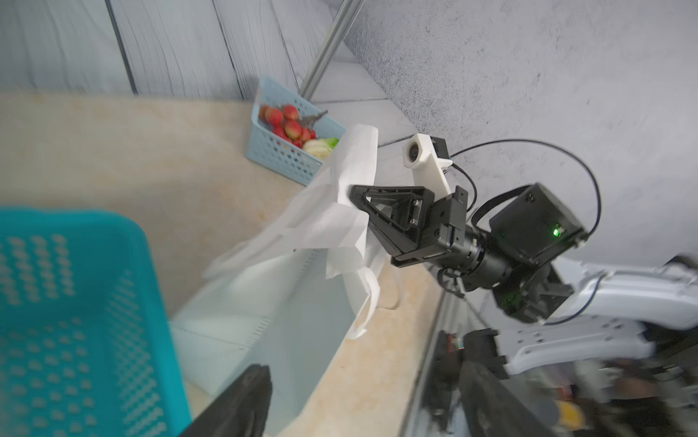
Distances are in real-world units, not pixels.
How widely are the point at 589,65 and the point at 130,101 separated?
88.0 centimetres

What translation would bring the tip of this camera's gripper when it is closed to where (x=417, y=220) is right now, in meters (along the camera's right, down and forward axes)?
(0.060, -0.058, 0.141)

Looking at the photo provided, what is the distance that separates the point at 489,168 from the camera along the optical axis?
25.42 inches

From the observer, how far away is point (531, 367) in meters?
0.414

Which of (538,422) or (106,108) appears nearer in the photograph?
(538,422)

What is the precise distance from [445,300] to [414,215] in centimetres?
52.8

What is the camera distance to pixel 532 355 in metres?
0.405

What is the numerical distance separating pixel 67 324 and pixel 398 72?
2.495ft

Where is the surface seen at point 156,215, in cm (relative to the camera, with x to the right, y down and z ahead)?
(-27.6, -1.8, 33.7)

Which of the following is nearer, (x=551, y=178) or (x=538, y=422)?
(x=538, y=422)

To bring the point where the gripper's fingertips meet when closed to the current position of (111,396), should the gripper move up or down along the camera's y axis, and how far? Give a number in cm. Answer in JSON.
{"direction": "down", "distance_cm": 9.7}

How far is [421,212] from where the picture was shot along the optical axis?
24.0 centimetres

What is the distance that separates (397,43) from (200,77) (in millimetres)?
485

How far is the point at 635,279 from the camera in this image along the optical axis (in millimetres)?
289

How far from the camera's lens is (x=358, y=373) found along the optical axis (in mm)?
412

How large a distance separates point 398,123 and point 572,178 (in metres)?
0.442

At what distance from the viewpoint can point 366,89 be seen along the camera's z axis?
0.686m

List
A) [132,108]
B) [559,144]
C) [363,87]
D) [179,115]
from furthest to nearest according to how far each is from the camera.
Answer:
[363,87] → [559,144] → [179,115] → [132,108]

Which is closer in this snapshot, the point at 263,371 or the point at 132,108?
the point at 263,371

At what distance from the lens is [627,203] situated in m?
0.555

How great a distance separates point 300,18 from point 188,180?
0.455m

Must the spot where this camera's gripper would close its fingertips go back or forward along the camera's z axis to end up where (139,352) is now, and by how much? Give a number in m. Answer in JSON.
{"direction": "forward", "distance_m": 0.113}

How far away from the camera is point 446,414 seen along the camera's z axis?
0.464 metres

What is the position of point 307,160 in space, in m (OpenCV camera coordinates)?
(-0.104, -0.137, 0.524)

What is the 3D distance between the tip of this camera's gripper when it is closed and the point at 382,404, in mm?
392

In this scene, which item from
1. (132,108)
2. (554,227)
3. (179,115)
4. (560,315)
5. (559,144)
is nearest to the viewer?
(554,227)

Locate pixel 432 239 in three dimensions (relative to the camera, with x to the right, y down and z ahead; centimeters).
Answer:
(6.9, 0.9, 21.8)
